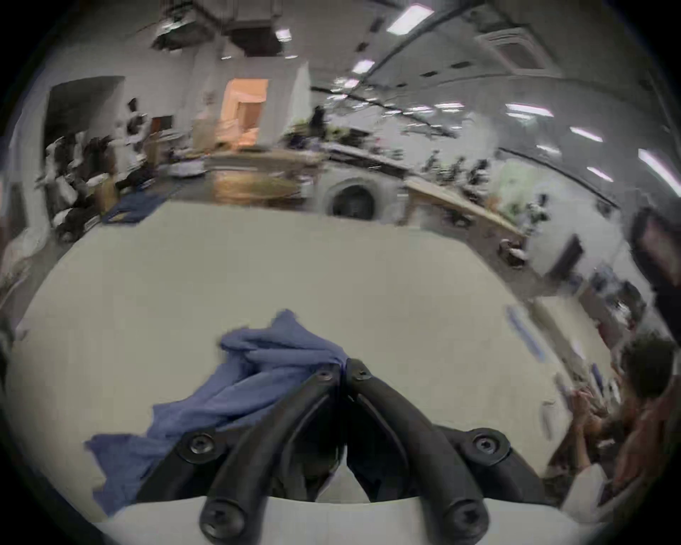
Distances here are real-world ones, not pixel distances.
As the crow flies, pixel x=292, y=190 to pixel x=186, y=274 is 1.31 m.
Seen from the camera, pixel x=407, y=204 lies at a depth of 1.38 m.
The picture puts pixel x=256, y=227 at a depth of 0.68 m.
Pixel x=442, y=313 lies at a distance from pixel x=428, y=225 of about 3.14 m.
